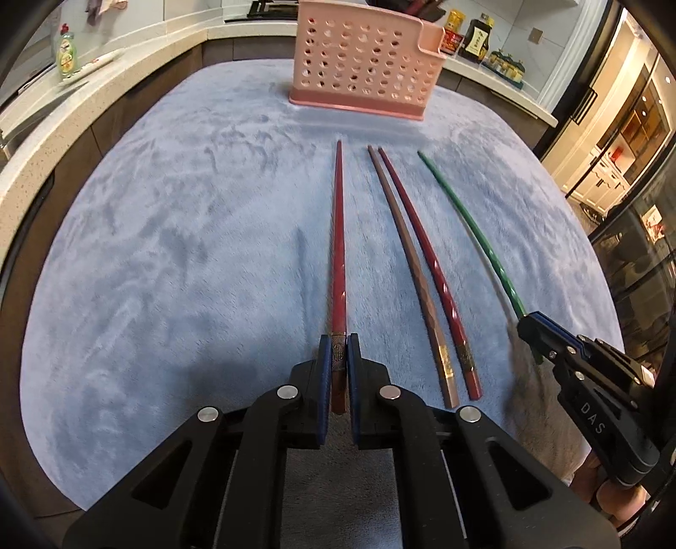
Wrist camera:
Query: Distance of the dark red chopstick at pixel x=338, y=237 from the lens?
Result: approx. 6.9 in
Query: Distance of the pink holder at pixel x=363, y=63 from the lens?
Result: approx. 8.9 in
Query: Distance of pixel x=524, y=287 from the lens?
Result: approx. 7.3 in
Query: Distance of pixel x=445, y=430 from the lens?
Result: approx. 2.4 in
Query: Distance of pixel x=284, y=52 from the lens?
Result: approx. 20.7 in
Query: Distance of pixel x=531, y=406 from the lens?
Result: approx. 5.3 in
